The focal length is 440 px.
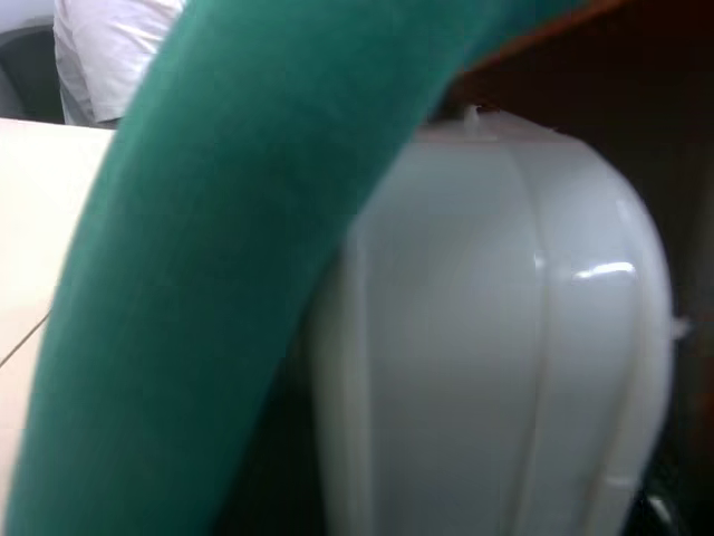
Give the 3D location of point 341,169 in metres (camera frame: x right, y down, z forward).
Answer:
(-0.003, -0.021, 0.094)

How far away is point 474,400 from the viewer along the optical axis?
0.061 meters

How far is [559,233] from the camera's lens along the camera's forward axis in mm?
61

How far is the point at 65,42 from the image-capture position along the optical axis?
813mm

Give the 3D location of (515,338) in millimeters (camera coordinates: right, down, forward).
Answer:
(22, 10, 60)

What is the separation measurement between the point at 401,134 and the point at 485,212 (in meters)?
0.055

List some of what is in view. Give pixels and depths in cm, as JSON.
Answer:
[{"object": "white box", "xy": [491, 334], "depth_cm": 6.2}]

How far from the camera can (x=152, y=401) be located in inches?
2.76

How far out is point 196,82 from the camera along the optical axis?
4.8 centimetres

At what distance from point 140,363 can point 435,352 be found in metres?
0.046

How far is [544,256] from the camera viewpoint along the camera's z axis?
0.235 ft

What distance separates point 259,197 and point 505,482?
5.5cm

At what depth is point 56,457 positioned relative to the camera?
0.055 m

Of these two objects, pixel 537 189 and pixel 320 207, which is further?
pixel 320 207

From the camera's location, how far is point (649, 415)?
0.199 feet

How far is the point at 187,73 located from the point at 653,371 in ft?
0.227
